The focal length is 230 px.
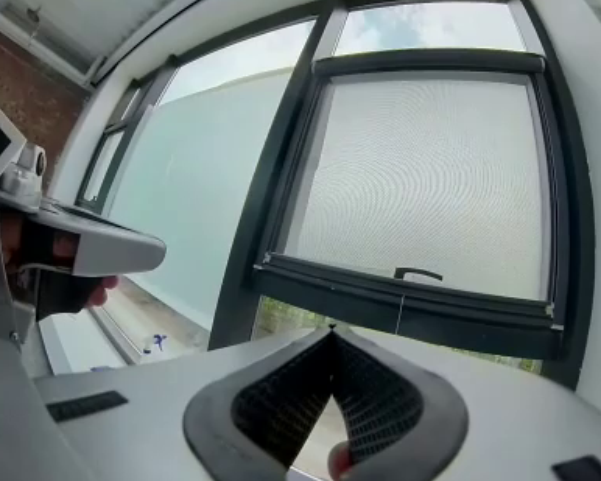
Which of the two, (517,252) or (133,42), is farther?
(133,42)

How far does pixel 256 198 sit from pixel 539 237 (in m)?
0.691

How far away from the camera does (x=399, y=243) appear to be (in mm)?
474

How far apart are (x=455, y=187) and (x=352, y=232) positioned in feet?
0.827

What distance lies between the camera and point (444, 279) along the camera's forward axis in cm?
41.3

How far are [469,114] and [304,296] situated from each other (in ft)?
1.924

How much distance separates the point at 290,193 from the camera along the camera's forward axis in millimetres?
654

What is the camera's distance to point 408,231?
468mm

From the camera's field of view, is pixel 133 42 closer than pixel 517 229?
No

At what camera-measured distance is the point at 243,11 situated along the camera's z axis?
45.56 inches

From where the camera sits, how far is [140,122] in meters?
1.606

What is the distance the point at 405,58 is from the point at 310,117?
1.168 feet

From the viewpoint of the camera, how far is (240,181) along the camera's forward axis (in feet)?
2.732

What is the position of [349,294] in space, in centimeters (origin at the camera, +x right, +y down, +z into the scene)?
(9.6, 11.0, 46.0)

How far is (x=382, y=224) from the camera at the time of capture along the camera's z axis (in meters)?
0.501

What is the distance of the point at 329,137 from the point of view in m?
0.620

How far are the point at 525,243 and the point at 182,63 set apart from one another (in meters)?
2.604

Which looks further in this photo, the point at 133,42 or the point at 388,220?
the point at 133,42

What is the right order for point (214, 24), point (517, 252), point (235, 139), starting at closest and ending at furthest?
point (517, 252) < point (235, 139) < point (214, 24)

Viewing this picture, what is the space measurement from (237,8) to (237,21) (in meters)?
0.104

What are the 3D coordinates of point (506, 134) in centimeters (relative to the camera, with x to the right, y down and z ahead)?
(46.5, -22.9, 37.9)

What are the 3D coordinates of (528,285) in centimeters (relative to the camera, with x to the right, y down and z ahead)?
(42.2, 10.1, 32.6)

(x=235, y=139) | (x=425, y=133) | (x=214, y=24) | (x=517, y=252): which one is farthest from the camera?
(x=214, y=24)
